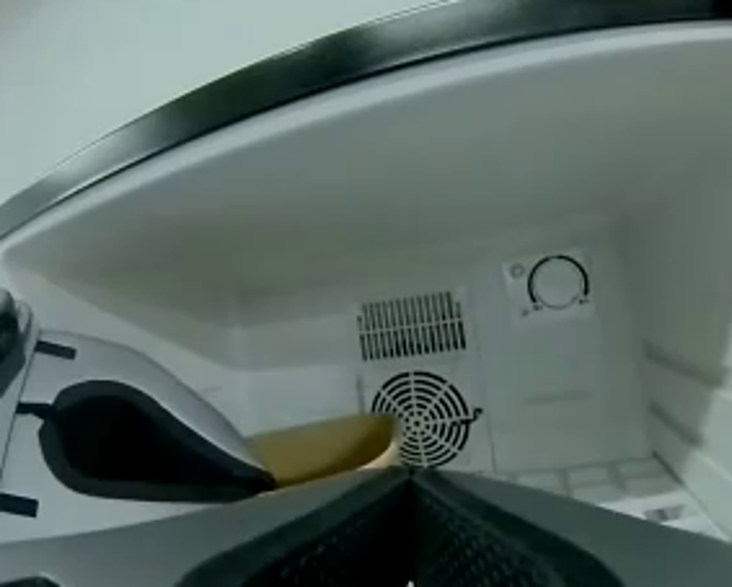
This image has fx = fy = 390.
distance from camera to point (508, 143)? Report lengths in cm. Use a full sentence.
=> Seen from the camera, point (508, 143) lies at a depth of 12.7 cm.
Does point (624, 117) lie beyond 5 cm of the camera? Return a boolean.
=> True
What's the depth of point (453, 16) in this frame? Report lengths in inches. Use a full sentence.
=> The estimated depth of point (453, 16) from the camera is 3.7 in.
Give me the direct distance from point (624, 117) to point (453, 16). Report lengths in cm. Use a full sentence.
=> A string stretched from point (624, 117) to point (453, 16) would measure 6.5 cm.
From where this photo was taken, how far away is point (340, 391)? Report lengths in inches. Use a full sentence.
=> The z-distance from the camera to point (340, 391) is 13.2 in.
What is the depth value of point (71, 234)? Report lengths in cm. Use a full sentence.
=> The z-distance from the camera to point (71, 234) is 17.4 cm.
